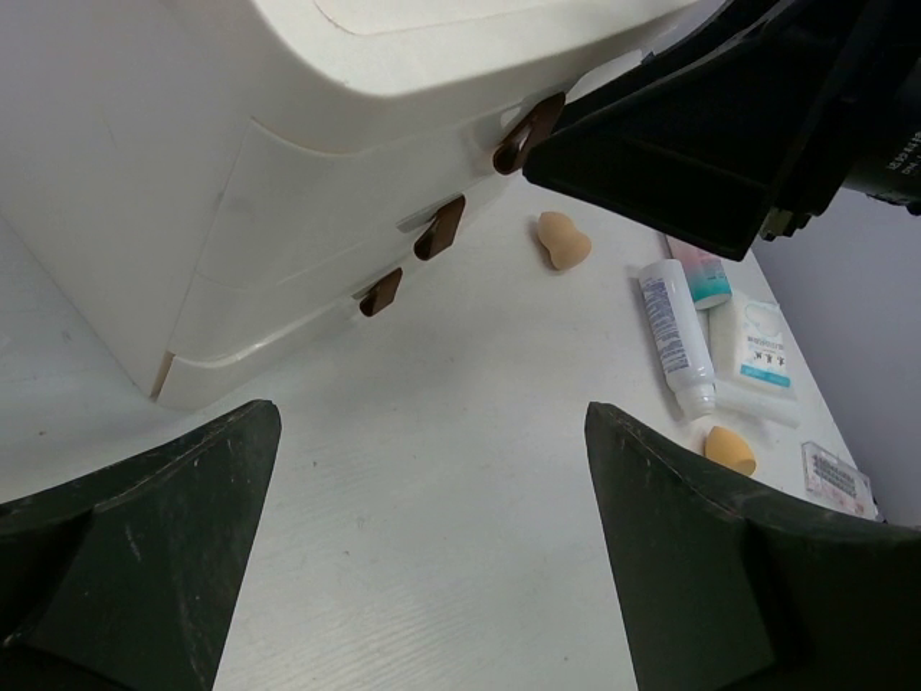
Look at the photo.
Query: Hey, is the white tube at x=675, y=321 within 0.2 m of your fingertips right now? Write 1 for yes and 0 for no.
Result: 0
